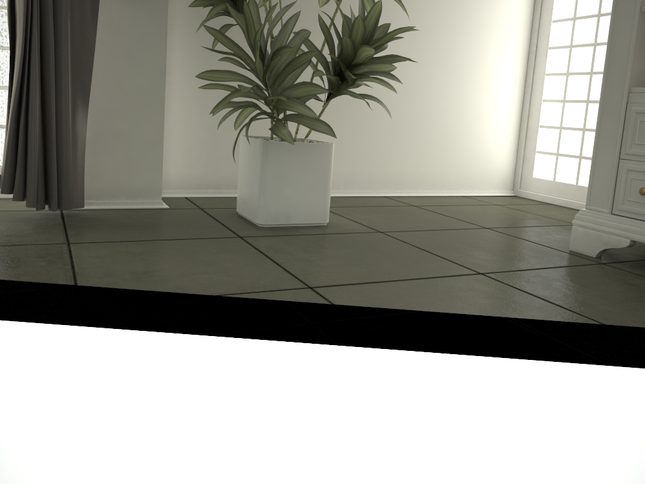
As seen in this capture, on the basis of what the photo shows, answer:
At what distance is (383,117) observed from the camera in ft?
11.0

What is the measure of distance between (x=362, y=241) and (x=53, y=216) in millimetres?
1214

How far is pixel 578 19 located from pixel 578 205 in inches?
45.3

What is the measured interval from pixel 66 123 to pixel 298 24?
140 cm

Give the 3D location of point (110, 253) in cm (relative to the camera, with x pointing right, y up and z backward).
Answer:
(-66, -4, -179)

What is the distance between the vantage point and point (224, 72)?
2089 mm

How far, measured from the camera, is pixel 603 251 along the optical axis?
2.21m

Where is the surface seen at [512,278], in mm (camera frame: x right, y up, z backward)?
(608, -117, -1839)

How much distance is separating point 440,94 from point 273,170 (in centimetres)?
165

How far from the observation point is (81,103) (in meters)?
2.21

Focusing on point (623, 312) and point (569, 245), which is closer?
point (623, 312)

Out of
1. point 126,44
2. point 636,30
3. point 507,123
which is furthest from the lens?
point 507,123

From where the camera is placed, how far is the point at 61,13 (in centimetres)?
203

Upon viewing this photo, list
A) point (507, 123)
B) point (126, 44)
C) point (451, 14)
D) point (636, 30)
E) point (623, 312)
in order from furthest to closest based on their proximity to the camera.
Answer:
1. point (507, 123)
2. point (451, 14)
3. point (126, 44)
4. point (636, 30)
5. point (623, 312)

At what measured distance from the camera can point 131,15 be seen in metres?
2.35

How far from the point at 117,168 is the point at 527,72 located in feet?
8.98

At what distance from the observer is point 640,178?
2060 millimetres

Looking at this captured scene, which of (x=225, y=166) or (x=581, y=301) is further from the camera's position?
(x=225, y=166)

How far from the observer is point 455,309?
1511mm

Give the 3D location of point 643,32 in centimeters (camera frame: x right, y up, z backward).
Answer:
(119, 77, -204)

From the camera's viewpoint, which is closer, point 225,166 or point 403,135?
point 225,166

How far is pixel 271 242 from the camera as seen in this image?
6.88 ft

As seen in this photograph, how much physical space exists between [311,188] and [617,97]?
48.6 inches
